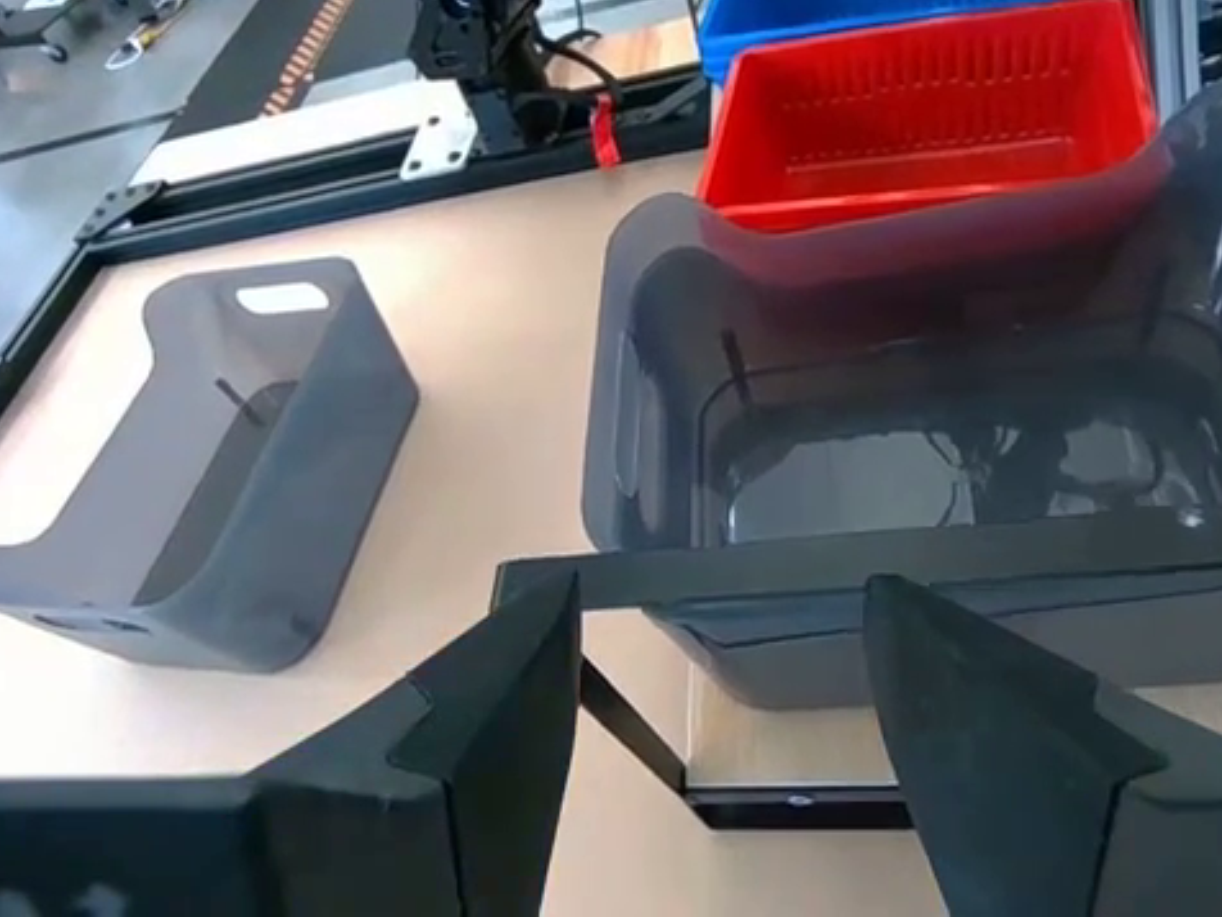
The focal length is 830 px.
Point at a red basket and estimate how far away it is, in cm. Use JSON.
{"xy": [912, 116], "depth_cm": 36.9}
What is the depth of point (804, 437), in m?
0.314
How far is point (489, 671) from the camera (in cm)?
7.6
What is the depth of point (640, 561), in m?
0.147
